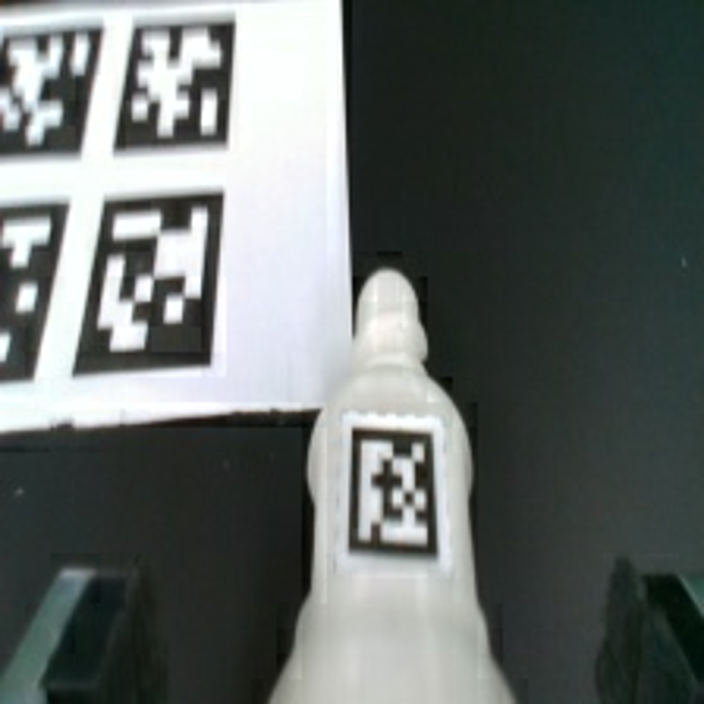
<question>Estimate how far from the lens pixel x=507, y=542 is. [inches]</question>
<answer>Roughly 5.4 inches</answer>
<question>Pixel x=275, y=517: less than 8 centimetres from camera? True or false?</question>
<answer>False</answer>
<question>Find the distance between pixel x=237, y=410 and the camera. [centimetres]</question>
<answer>Roughly 15.0 centimetres</answer>
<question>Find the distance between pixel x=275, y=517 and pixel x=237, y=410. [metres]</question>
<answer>Roughly 0.022 metres</answer>
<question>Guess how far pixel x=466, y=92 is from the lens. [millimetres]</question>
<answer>Roughly 187 millimetres</answer>
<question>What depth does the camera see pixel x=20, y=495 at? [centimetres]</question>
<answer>Roughly 14.4 centimetres</answer>
